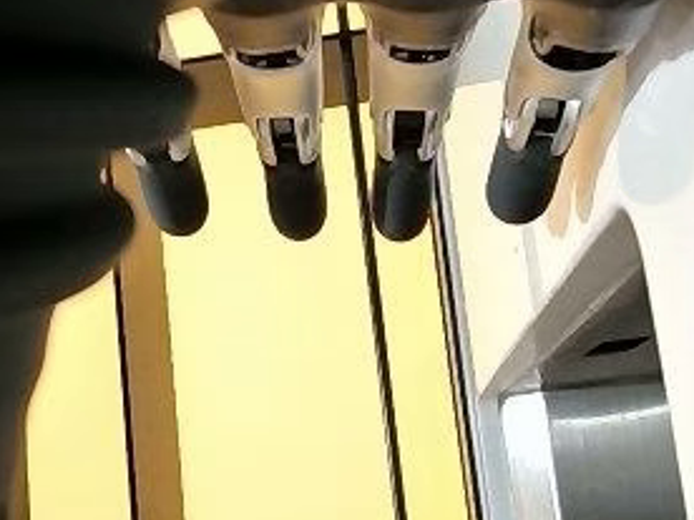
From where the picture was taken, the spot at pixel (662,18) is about 4.7 in away.
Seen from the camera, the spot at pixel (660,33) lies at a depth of 4.7 in.
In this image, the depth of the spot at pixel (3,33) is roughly 2.2 in.
